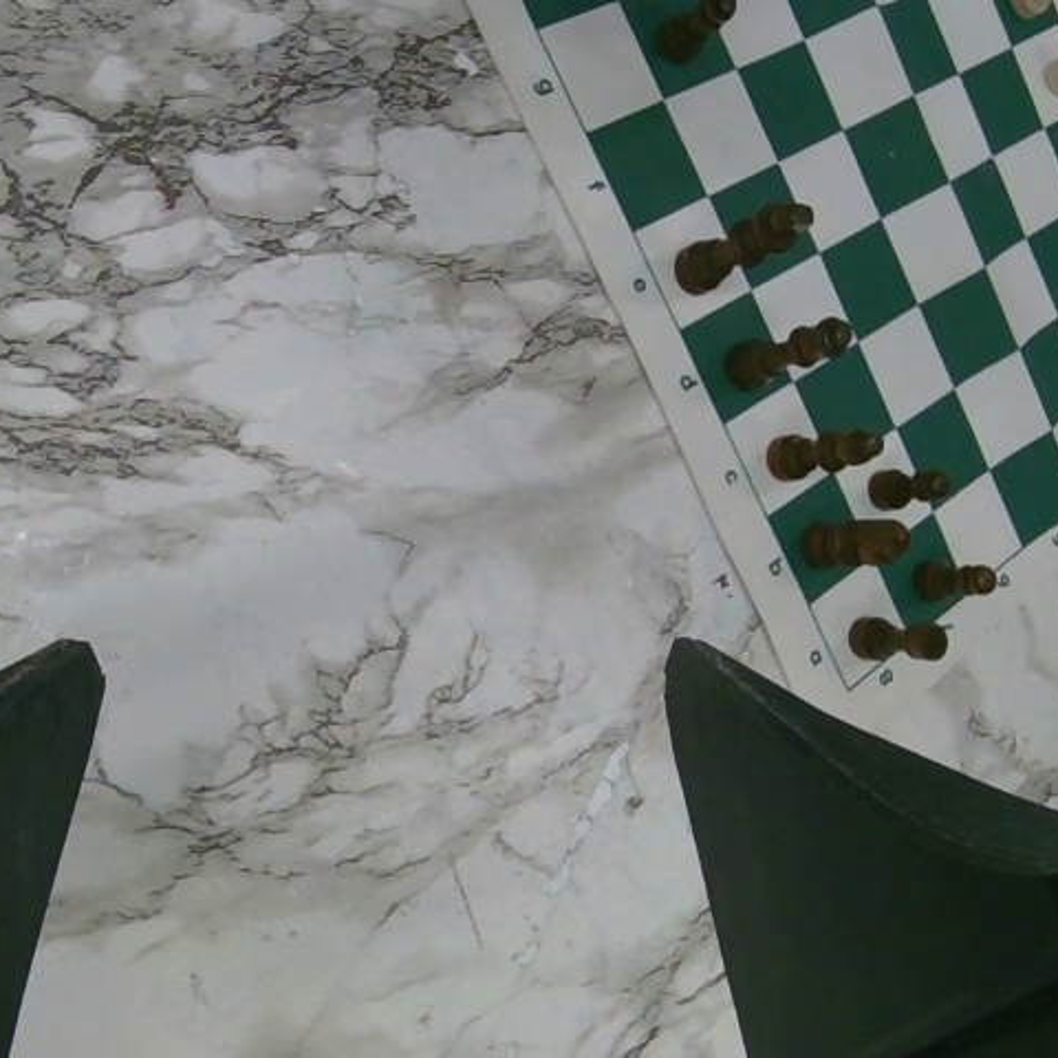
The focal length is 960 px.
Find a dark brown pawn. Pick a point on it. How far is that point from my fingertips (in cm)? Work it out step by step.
Where the fingertips would meet: pixel (379, 661), depth ~ 14.9 cm
Dark brown pawn: pixel (900, 490), depth ~ 35.9 cm
Forward = object depth - fingertip depth = 35.9 - 14.9 = 21.0 cm
Right of the fingertips ~ 18.6 cm
Down from the fingertips ~ -3.8 cm
Total distance = sqrt(forward**2 + right**2 + down**2) = sqrt(21.0**2 + 18.6**2 + (-3.8)**2) = 28.3 cm
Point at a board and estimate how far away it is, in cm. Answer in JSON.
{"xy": [860, 109], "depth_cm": 37.1}
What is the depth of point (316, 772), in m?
0.282
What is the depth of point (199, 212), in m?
0.277
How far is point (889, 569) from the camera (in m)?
0.366
